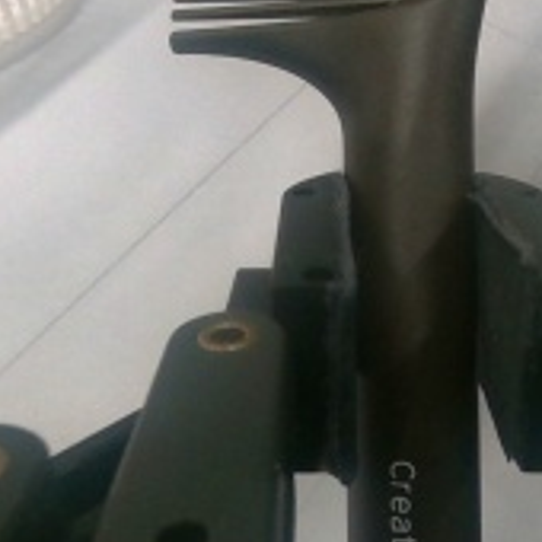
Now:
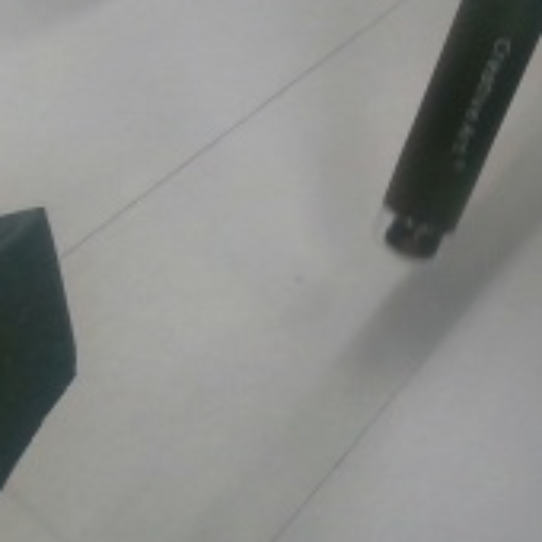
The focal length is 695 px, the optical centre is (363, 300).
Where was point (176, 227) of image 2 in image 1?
[38, 400]
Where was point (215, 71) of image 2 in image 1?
[80, 220]
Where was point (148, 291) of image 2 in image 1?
hidden
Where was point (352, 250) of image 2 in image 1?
hidden
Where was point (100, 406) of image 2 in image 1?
out of view
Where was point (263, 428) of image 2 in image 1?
out of view
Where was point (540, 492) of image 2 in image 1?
out of view
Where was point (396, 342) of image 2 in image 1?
hidden
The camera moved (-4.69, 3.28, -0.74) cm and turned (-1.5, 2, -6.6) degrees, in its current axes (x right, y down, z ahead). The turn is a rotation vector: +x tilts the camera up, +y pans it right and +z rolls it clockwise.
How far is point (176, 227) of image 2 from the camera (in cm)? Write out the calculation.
Same point in image 1: (38, 400)
Lens distortion: small
Without the rotation = (38, 400) rotated by (1.5, -2, 6.6) degrees = (0, 343)
Shift in x = 0 − 176 = -176 px
Pixels from centre = 0 − 363 = -363 px
Depth = (focal length × move right − pixels from centre × move ahead) / shift = (695 × (-4.69) − (-363) × (-0.74)) / (-176) = (-3259.55 − 268.62) / (-176) = -3528.17 / (-176) = 20.0 cm
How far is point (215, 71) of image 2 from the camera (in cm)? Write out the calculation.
Same point in image 1: (80, 220)
Lens distortion: small
Without the rotation = (80, 220) rotated by (1.5, -2, 6.6) degrees = (63, 166)
Shift in x = 63 − 215 = -152 px
Pixels from centre = 63 − 363 = -300 px
Depth = (focal length × move right − pixels from centre × move ahead) / shift = (695 × (-4.69) − (-300) × (-0.74)) / (-152) = (-3259.55 − 222) / (-152) = -3481.55 / (-152) = 22.9 cm
